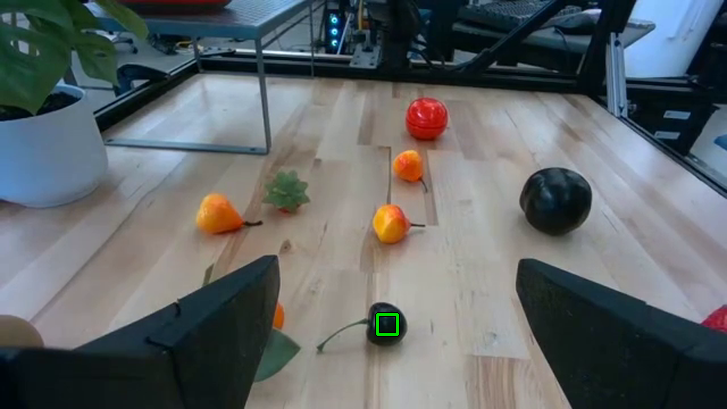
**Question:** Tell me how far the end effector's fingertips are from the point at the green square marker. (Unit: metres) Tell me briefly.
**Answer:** The gap is 0.115 metres.

